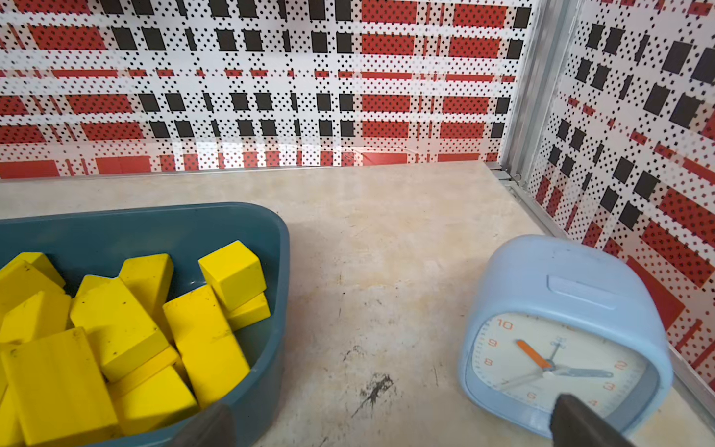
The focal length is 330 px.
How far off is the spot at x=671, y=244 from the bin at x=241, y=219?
Approximately 37.9 centimetres.
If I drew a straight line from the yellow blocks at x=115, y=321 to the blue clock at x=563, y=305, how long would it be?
Roughly 24.3 centimetres in a straight line.
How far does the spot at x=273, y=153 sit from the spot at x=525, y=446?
Best guess: 44.9 centimetres.
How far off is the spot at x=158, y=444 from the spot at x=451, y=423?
~15.1 centimetres
